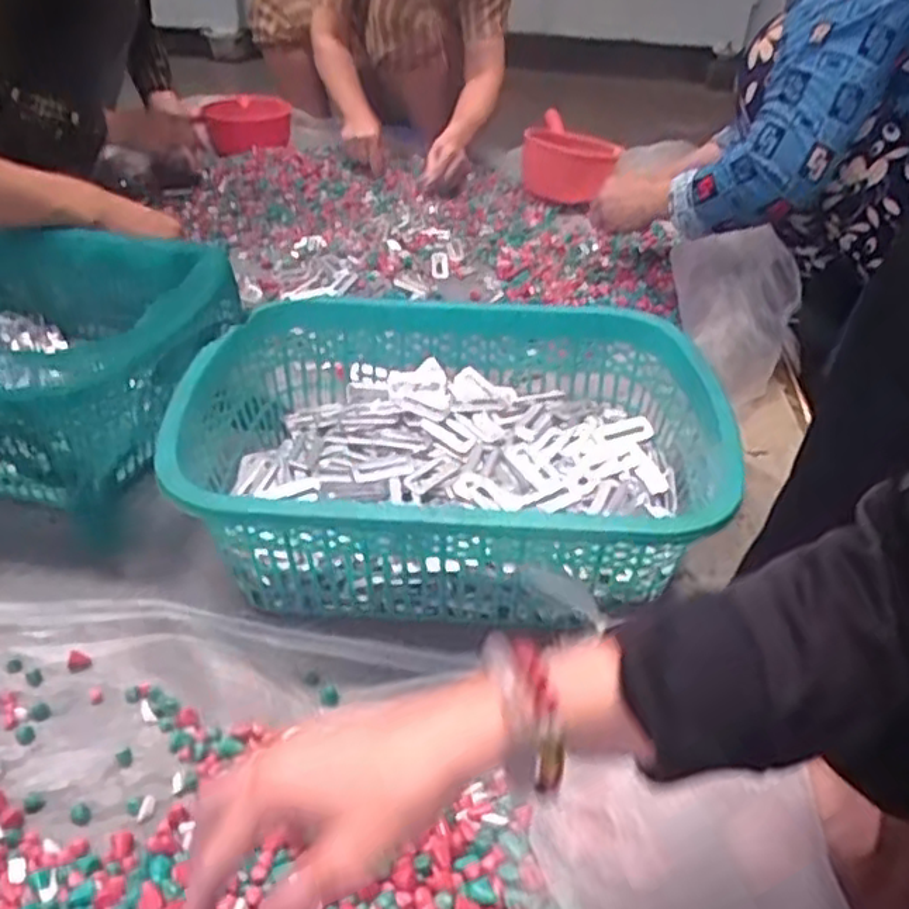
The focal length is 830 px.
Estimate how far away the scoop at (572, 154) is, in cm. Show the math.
Opposite edges: (526, 128), (610, 176)
Actual size: about 18.7 cm
Size in pixels = sqrt((610 - 526)^2 + (176 - 128)^2) = 97 px
Distance = focal length * actual size / size in pixels = 830 * 18.7 / 97 = 160.0 cm
